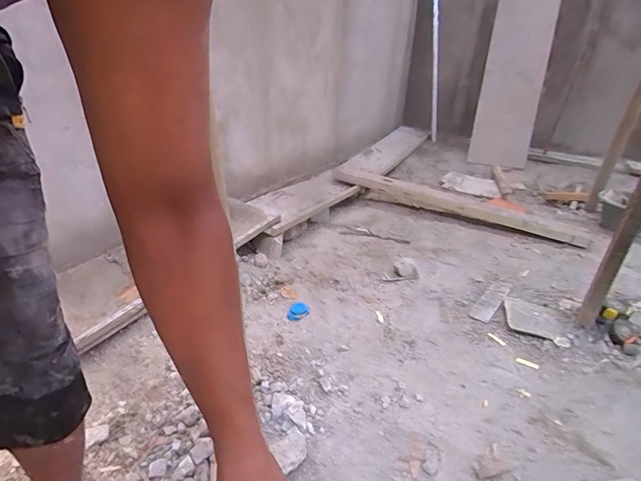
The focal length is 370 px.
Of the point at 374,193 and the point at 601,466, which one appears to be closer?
the point at 601,466

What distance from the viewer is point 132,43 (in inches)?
8.41

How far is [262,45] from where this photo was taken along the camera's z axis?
1710 mm

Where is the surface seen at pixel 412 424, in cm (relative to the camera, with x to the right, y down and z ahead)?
(22.4, 44.7, 89.8)

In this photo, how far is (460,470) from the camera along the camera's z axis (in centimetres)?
80.5

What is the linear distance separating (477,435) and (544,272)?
100.5cm

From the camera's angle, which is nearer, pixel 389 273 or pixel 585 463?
pixel 585 463

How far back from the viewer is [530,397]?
99.1 cm

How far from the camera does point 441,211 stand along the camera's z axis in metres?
2.13

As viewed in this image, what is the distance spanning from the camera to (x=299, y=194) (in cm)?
195.6

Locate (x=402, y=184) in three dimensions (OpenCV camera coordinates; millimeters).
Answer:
(485, -333, 2199)

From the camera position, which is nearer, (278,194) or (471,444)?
(471,444)

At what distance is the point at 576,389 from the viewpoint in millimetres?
1031

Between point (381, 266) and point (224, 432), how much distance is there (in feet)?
4.16

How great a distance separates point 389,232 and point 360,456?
3.885ft

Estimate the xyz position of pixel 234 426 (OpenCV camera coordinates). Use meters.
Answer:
(-0.079, 0.172, 0.342)

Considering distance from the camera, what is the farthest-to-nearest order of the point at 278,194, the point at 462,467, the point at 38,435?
the point at 278,194 → the point at 462,467 → the point at 38,435

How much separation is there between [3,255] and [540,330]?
1.38 m

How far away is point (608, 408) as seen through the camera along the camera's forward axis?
97.7cm

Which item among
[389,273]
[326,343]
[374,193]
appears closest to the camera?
[326,343]

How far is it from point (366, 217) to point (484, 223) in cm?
64.6

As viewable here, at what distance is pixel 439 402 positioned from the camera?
0.97 m

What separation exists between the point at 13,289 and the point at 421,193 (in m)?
1.98
